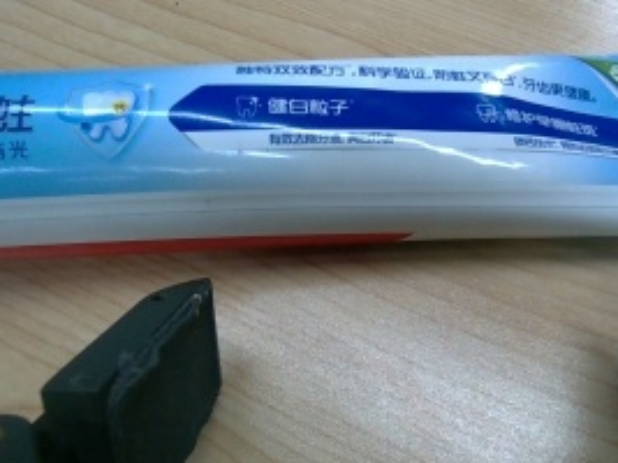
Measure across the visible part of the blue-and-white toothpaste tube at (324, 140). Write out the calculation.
True span ≈ 3.6 cm
Edges: (322, 62), (327, 235)
Span in the image = √((327 − 322)² + (235 − 62)²) = 173 px
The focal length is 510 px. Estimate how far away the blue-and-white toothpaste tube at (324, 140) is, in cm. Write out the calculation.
Depth = focal length × true span ÷ span in the image = 510 × 3.6 ÷ 173 = 10.6 cm
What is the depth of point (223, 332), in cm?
10.9
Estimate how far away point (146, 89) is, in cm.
9.7
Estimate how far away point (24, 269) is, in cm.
11.6
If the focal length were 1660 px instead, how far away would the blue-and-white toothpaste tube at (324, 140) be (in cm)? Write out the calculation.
Depth = focal length × true span ÷ span in the image = 1660 × 3.6 ÷ 173 = 34.5 cm
